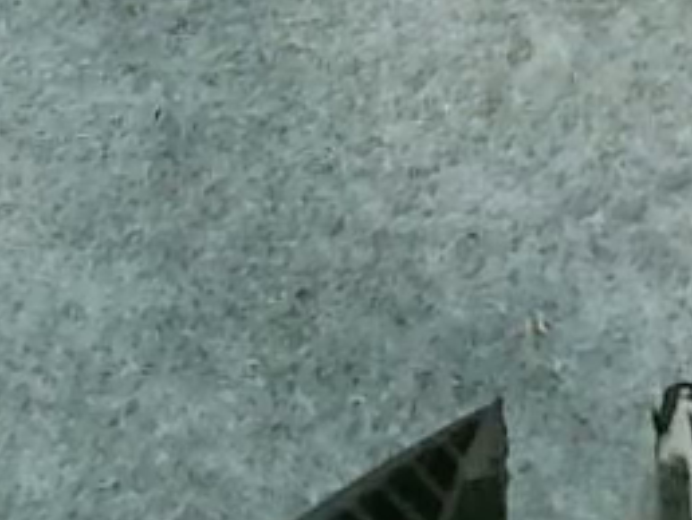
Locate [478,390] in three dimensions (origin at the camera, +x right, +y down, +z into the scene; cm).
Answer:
(1.9, 1.9, 17.5)

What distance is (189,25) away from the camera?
215 mm

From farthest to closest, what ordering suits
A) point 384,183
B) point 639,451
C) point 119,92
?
1. point 119,92
2. point 384,183
3. point 639,451

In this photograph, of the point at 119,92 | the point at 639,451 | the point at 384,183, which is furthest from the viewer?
the point at 119,92

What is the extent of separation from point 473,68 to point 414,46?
11 mm

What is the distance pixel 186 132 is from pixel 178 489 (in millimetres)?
59

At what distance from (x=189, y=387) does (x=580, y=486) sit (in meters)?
0.06

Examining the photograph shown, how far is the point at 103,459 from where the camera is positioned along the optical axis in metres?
0.20

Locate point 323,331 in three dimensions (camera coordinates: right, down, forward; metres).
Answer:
(-0.003, 0.011, 0.188)

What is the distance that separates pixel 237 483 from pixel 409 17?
7.9 centimetres

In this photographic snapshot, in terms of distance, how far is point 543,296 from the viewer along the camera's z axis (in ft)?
0.58

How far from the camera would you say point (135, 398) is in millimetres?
196

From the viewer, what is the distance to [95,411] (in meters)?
0.20

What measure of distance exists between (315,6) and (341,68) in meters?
0.01

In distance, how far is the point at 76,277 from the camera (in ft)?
0.68

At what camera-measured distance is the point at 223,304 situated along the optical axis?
19.6 centimetres

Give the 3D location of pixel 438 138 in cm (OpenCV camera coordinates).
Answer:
(1.4, -1.9, 19.1)

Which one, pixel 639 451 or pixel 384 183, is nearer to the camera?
pixel 639 451

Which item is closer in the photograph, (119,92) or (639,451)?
(639,451)

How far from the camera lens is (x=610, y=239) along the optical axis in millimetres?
175

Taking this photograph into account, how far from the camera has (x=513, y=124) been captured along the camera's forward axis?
18.7 centimetres

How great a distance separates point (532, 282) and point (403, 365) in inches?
0.90
